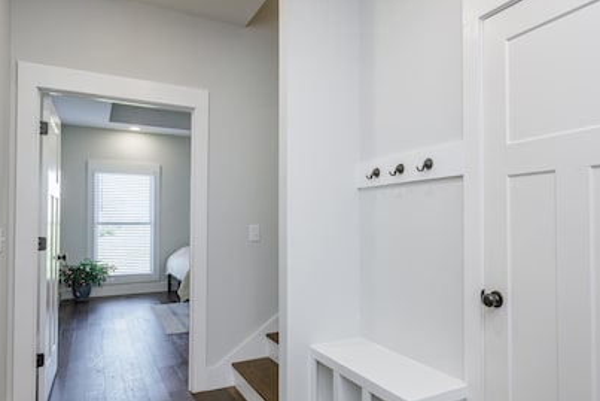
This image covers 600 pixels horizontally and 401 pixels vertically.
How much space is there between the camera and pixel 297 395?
2189 millimetres

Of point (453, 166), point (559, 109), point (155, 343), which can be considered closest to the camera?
point (559, 109)

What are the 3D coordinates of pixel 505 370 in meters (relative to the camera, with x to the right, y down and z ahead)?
(0.72, 0.60, 1.43)

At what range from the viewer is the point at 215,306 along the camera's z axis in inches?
123

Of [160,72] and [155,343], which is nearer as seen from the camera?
[160,72]

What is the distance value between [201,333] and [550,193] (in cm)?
244

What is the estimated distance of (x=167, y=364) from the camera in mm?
3635

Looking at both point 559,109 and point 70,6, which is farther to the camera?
point 70,6

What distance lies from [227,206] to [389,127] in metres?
1.49

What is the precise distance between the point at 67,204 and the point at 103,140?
107cm

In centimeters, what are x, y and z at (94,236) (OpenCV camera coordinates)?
(-298, 56, 705)

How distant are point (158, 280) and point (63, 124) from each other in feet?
8.61

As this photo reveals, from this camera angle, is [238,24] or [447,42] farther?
[238,24]

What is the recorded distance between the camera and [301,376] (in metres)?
2.21

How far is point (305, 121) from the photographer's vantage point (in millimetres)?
2298

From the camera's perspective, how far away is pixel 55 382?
10.9ft

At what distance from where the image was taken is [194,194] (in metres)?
3.12

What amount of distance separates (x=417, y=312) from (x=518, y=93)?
3.28 ft

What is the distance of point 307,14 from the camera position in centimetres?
234

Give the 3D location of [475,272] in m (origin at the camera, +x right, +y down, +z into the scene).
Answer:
(0.66, 0.27, 1.55)

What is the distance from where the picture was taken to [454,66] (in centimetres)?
173

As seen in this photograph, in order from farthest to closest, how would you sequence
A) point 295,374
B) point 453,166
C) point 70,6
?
1. point 70,6
2. point 295,374
3. point 453,166

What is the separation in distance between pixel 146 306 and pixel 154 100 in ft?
12.4
